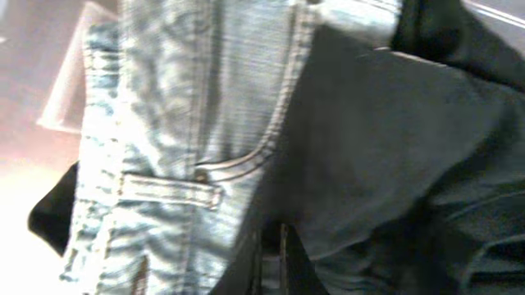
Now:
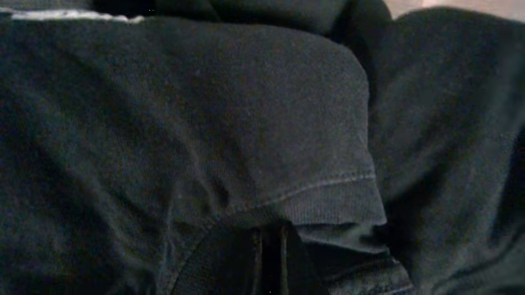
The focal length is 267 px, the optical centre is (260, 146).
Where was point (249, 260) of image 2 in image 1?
on the gripper
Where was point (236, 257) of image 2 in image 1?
on the gripper
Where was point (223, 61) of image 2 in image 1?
[466, 109]
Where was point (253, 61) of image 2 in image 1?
[485, 114]
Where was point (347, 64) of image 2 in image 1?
out of view
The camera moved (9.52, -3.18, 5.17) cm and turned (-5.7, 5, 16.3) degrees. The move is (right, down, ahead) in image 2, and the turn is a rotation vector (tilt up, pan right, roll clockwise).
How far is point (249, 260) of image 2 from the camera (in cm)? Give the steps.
In image 1: it moves with the camera, so can't triangulate
Depth ≈ 7.3 cm
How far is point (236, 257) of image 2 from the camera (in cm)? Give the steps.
In image 1: it moves with the camera, so can't triangulate
Depth ≈ 7.1 cm
